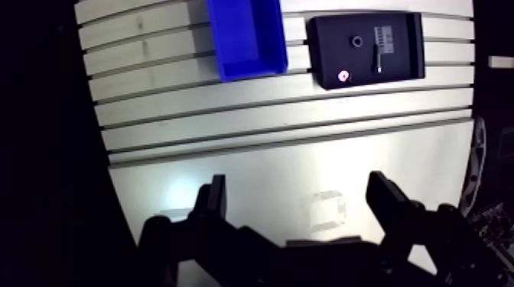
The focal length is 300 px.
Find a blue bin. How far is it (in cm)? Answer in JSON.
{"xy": [245, 35], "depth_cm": 46.1}
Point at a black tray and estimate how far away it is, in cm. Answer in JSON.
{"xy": [325, 43], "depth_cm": 46.3}
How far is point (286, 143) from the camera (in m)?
0.532
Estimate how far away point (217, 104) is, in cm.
50.4
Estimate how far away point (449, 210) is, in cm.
11.4
